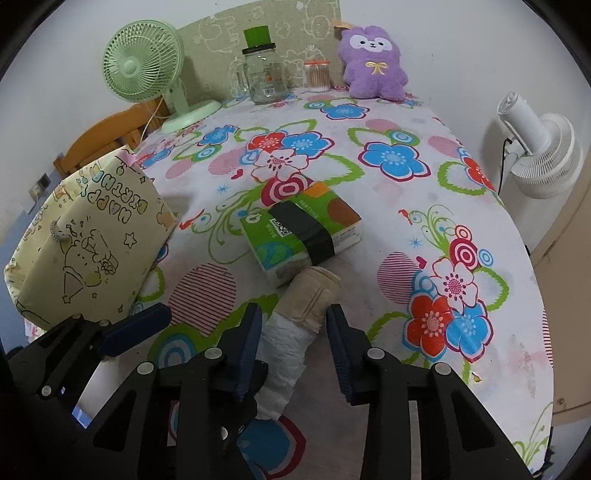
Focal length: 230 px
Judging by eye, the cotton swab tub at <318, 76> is 39.7 cm from the camera.
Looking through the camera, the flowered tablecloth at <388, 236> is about 15.9 cm away.
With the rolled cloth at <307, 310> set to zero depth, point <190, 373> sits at -5.5 cm.
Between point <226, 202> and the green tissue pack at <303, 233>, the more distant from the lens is point <226, 202>.
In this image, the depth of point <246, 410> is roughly 7.6 cm.
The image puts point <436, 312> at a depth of 11.9 cm.
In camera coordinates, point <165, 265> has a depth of 17.9 cm.
